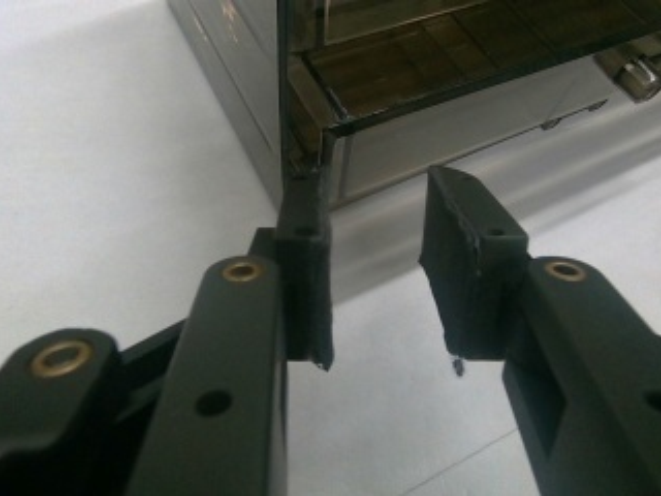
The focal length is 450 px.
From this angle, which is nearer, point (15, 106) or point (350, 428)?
point (350, 428)

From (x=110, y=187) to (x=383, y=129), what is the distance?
0.106 metres

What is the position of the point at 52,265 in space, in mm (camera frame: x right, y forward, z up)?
(-85, 141, -5)

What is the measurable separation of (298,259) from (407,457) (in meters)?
0.076

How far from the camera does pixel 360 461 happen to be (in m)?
0.123

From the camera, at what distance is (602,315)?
0.066 metres

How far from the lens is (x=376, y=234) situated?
0.155m

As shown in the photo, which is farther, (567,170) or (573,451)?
(567,170)

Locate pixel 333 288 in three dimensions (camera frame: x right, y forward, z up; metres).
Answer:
(0.001, 0.145, -0.013)

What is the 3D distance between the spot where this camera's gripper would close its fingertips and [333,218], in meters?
0.050

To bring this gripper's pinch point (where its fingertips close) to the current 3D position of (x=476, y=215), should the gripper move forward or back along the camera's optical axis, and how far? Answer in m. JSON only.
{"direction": "back", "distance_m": 0.021}

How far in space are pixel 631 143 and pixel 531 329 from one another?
0.157 meters

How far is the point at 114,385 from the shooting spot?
62mm

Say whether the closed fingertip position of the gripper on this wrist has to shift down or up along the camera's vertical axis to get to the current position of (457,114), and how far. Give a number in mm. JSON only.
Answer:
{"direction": "up", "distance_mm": 25}

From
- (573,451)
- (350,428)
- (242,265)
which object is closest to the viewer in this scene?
(573,451)

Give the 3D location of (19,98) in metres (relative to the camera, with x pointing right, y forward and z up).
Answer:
(-0.114, 0.168, 0.055)

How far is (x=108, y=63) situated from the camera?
0.180 meters

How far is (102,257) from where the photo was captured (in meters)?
0.144

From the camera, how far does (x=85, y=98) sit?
0.171 metres

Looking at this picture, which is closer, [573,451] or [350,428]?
[573,451]

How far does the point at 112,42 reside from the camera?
0.185 meters

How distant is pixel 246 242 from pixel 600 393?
11.6 cm

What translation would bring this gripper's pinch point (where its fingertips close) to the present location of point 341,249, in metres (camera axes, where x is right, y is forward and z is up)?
(-0.005, 0.044, -0.005)

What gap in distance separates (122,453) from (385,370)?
85 mm

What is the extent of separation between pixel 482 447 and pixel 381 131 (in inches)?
3.73

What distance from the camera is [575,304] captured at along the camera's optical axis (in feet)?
0.222

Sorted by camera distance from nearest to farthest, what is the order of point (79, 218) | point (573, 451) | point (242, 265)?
point (573, 451)
point (242, 265)
point (79, 218)
